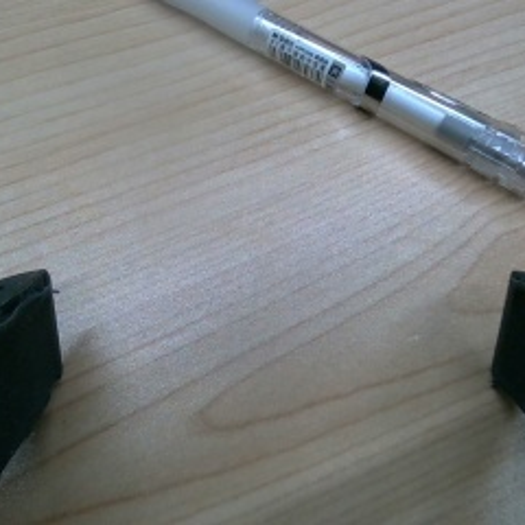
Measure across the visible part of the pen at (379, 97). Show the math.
True size ≈ 1.1 cm
Opposite edges: (372, 113), (393, 73)
Size in pixels = √((393 - 372)² + (113 - 73)²) = 45 px
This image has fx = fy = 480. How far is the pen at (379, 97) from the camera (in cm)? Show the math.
Distance = focal length × true size / size in pixels = 480 × 1.1 / 45 = 11.7 cm
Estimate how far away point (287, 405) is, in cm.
9.5
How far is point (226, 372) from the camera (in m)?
0.098
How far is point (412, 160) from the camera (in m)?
0.123
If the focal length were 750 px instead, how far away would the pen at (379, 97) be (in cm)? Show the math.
Distance = focal length × true size / size in pixels = 750 × 1.1 / 45 = 18.3 cm
